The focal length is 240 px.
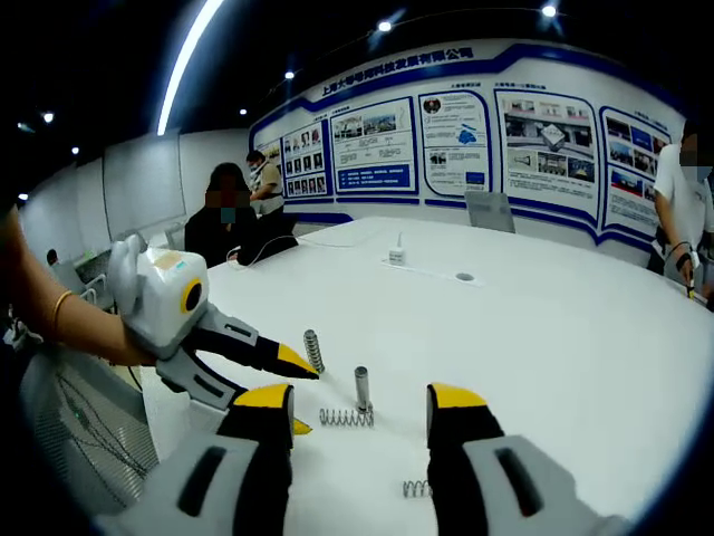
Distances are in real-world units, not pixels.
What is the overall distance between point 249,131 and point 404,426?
213.44 inches

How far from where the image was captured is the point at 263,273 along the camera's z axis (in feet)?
1.95

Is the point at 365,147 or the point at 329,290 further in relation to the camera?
the point at 365,147

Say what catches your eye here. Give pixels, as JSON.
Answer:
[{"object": "spring", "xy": [413, 487]}]

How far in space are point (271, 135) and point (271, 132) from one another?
65mm

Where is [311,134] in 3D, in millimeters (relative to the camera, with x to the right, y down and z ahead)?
(-701, -2016, 2866)

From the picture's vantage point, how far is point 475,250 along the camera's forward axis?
2.150 ft

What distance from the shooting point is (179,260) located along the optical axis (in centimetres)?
12.5

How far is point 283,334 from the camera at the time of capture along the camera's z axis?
0.34m

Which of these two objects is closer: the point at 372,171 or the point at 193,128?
the point at 372,171

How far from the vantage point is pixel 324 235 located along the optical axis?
0.94 meters

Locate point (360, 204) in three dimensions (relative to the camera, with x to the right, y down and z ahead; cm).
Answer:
(-0.1, -88.9, 285.0)

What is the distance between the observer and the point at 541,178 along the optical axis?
142.5cm

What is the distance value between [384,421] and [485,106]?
2.34 meters

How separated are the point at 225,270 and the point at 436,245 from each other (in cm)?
66.9

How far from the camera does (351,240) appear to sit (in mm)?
828

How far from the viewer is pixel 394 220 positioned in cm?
115.7

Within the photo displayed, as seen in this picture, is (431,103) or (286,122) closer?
(431,103)
